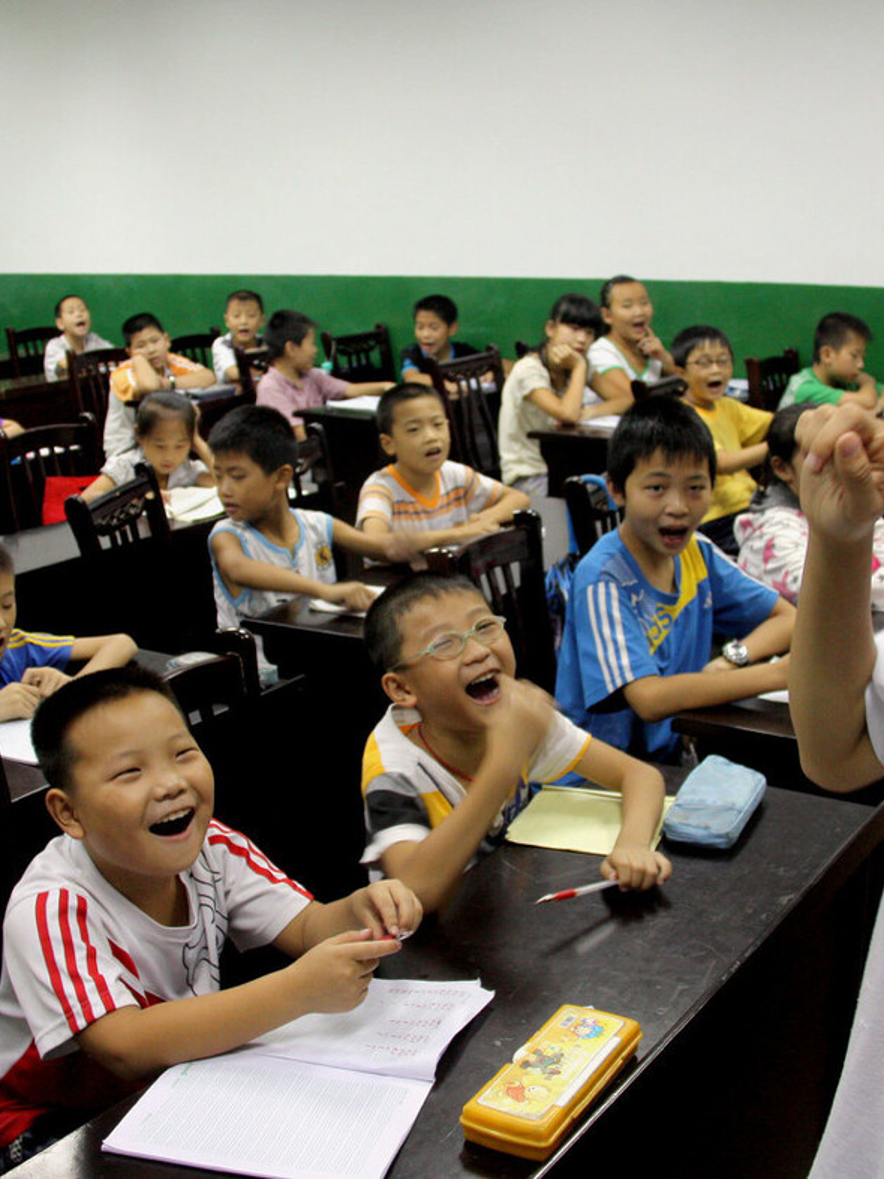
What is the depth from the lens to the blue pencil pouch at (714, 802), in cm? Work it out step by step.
Edge pixels: (738, 764), (690, 846)
Actual size parallel to the image plane ≈ 11.3 cm
Size in pixels = sqrt((738 - 690)^2 + (846 - 764)^2) = 95 px
Focal length ≈ 1230 px
Depth = focal length * actual size / size in pixels = 1230 * 11.3 / 95 = 146.3 cm
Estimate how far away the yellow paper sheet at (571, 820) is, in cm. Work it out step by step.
Edge pixels: (508, 825), (617, 838)
Actual size parallel to the image plane ≈ 13.6 cm
Size in pixels = sqrt((617 - 508)^2 + (838 - 825)^2) = 110 px
Depth = focal length * actual size / size in pixels = 1230 * 13.6 / 110 = 152.1 cm
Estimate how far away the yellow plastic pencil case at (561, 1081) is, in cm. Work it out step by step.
Edge pixels: (621, 1015), (490, 1149)
Actual size parallel to the image plane ≈ 15.5 cm
Size in pixels = sqrt((621 - 490)^2 + (1149 - 1015)^2) = 187 px
Depth = focal length * actual size / size in pixels = 1230 * 15.5 / 187 = 102.0 cm
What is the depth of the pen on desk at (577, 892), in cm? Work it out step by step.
Edge pixels: (536, 901), (618, 882)
Actual size parallel to the image plane ≈ 9.2 cm
Size in pixels = sqrt((618 - 536)^2 + (901 - 882)^2) = 84 px
Depth = focal length * actual size / size in pixels = 1230 * 9.2 / 84 = 134.7 cm
